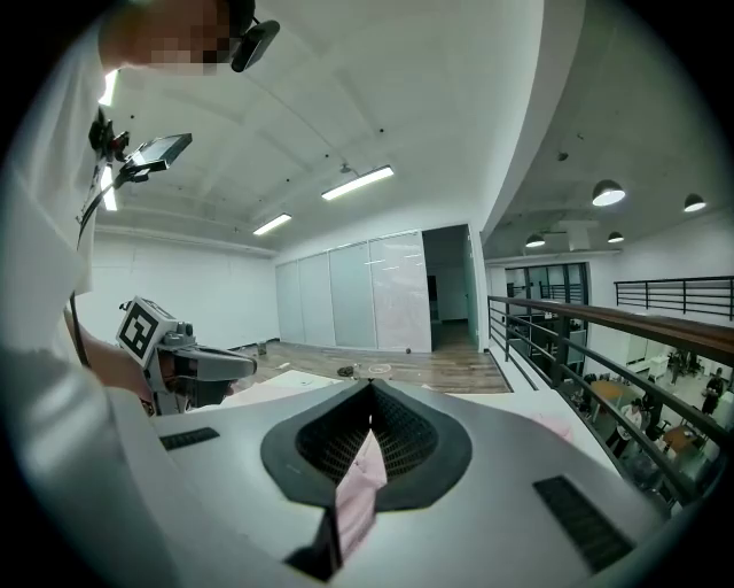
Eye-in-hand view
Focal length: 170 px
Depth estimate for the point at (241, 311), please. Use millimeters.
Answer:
3860 millimeters
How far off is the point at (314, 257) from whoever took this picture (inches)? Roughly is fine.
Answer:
162 inches
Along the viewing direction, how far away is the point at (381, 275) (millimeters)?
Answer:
3425 millimeters
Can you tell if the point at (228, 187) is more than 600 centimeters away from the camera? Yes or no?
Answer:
no
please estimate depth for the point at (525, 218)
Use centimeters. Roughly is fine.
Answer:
391 centimeters
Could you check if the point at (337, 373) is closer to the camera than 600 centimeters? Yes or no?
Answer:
yes
